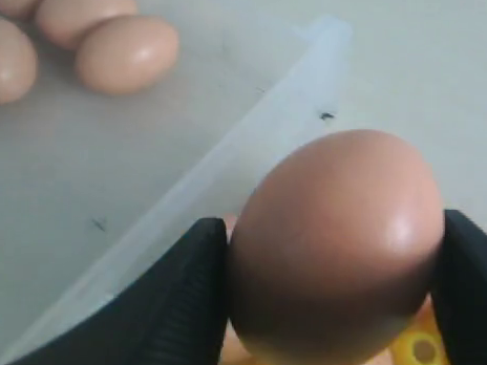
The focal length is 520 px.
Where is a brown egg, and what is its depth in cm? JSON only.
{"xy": [336, 241], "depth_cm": 9.1}
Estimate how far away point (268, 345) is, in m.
0.099
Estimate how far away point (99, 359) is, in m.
0.066
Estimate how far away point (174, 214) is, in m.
0.213
